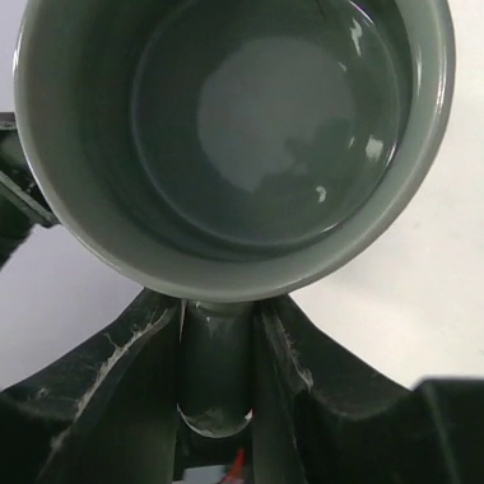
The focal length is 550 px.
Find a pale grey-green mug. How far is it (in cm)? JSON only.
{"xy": [236, 66], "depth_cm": 13.5}
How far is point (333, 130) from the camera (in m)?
0.130
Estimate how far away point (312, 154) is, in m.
0.132
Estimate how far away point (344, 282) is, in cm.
43.3
